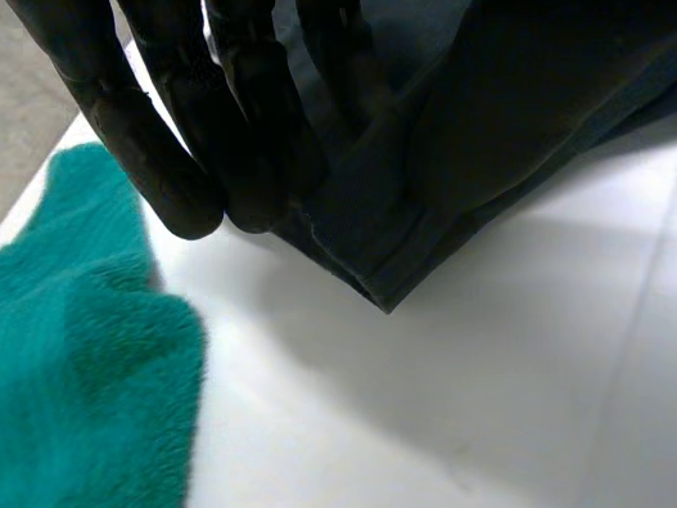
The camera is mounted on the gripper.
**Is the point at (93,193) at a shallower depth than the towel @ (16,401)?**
nope

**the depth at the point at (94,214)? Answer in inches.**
9.6

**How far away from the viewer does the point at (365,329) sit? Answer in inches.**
6.0

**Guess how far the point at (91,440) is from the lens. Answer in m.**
0.166

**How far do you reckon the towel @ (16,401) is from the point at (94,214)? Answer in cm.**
10.6

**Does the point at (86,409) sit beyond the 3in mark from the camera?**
yep

